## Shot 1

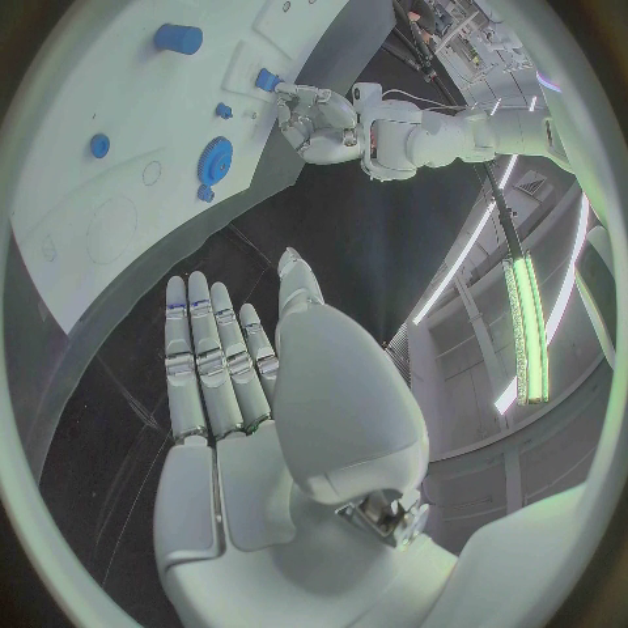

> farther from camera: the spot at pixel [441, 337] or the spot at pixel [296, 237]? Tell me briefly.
The spot at pixel [441, 337].
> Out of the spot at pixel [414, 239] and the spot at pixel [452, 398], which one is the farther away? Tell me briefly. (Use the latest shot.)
It's the spot at pixel [452, 398].
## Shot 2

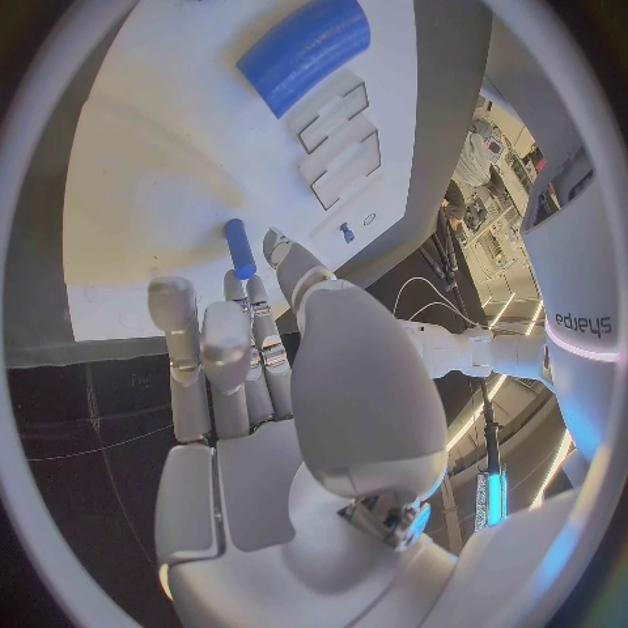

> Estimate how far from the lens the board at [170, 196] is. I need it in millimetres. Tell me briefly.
Around 88 mm.
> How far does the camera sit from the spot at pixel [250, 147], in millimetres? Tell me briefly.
Somewhere near 95 mm.
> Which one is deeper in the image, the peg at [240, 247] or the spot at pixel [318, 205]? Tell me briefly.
I think the spot at pixel [318, 205].
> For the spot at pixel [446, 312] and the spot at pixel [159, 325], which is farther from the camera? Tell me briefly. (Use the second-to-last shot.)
That would be the spot at pixel [446, 312].
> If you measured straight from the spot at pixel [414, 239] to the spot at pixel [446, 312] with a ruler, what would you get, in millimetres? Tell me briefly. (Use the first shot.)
roughly 2421 mm
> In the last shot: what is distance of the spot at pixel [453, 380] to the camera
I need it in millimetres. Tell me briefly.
I'd estimate 854 mm.
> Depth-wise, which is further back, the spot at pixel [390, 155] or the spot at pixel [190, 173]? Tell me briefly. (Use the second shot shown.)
The spot at pixel [390, 155] is more distant.
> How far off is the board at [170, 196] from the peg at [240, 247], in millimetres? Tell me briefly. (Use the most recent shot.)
Estimated: 60 mm.
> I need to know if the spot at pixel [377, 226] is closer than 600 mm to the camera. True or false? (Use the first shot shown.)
false
